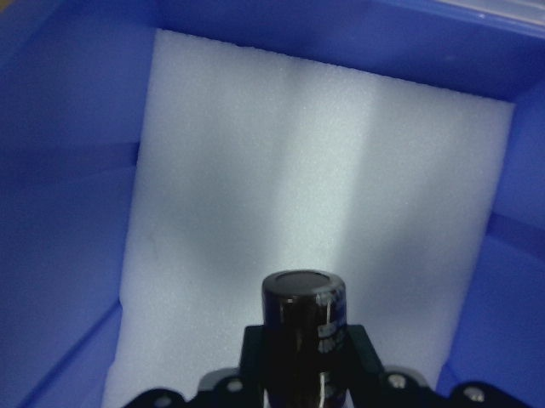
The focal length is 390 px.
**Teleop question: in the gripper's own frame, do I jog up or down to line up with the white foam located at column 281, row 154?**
Up

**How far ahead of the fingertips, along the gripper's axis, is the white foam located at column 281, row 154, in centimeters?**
5.9cm

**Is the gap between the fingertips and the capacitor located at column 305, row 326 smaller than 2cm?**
No

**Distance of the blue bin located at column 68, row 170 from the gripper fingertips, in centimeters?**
11.7cm

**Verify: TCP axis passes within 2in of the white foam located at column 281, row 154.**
No

